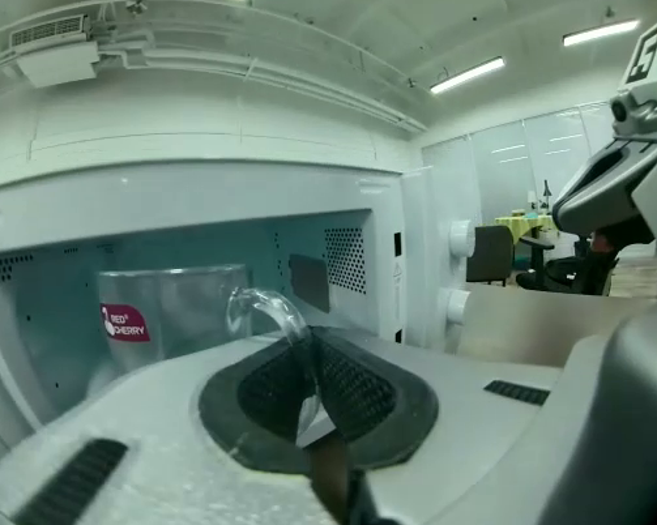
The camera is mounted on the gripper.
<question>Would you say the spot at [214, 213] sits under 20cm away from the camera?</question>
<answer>yes</answer>
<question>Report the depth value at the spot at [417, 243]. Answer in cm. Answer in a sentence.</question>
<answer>Seen from the camera, the spot at [417, 243] lies at a depth of 17.8cm.</answer>
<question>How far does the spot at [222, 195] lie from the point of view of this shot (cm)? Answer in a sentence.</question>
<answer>The distance between the lens and the spot at [222, 195] is 9.2cm.</answer>
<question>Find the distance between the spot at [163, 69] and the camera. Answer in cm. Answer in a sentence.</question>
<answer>Looking through the camera, the spot at [163, 69] is about 120.0cm away.</answer>
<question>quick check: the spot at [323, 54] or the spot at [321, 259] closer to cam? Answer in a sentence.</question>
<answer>Between the spot at [323, 54] and the spot at [321, 259], the one closer to the camera is the spot at [321, 259].</answer>
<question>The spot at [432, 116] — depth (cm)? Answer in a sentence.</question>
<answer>By my estimate, the spot at [432, 116] is 334.7cm from the camera.</answer>
